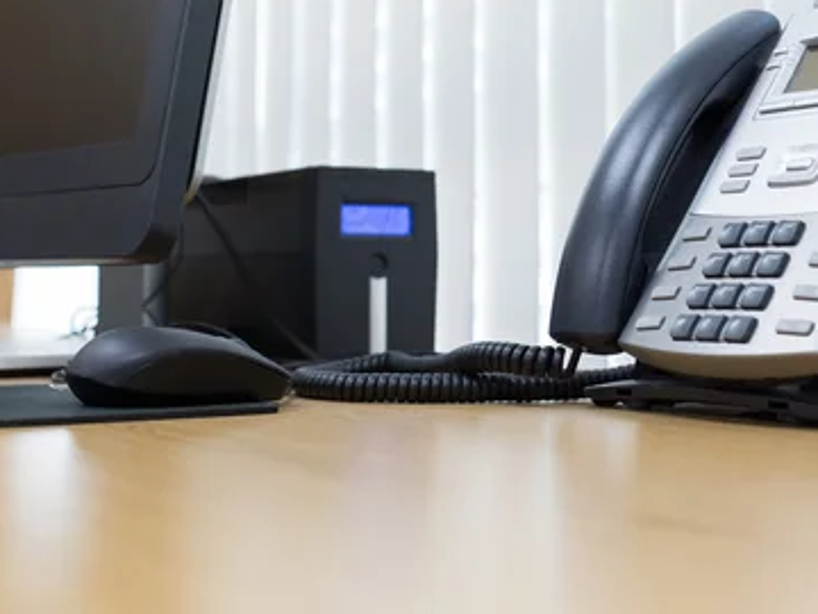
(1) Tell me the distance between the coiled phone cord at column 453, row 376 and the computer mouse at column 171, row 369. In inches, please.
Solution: 6.9 inches
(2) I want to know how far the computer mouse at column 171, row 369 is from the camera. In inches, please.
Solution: 40.8 inches
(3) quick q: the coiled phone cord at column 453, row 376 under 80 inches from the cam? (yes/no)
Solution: Yes
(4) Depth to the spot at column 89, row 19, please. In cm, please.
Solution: 122.3 centimeters
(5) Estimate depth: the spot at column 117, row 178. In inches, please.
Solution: 44.7 inches
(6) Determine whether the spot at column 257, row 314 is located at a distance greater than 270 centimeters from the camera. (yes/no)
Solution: No
